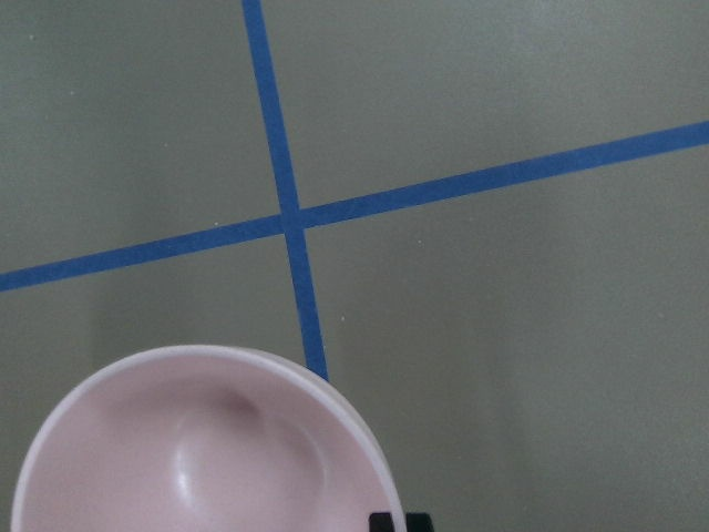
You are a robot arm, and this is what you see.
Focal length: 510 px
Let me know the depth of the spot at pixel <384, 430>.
It's about 24.5 cm away.

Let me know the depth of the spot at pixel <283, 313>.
It's about 25.6 cm away.

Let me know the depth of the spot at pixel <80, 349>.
It's about 27.5 cm away.

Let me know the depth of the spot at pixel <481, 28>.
It's about 24.3 cm away.

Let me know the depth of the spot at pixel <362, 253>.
It's about 24.9 cm away.

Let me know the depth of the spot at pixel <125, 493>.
It's about 19.9 cm away.

